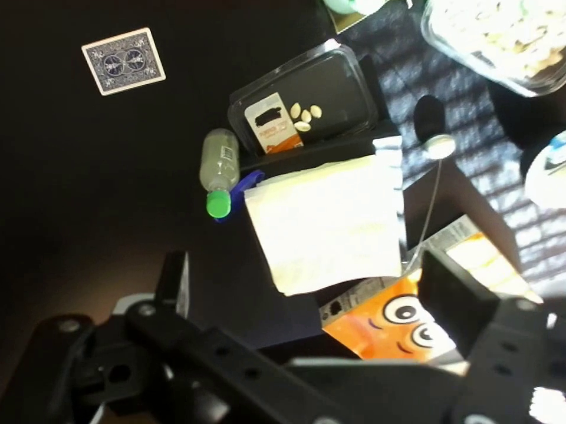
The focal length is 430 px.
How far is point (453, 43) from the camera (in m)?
0.468
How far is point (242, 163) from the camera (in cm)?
58.5
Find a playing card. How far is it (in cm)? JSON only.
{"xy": [121, 56], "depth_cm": 53.6}
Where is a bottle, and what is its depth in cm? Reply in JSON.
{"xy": [218, 172], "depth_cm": 48.3}
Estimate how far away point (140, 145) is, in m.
0.604
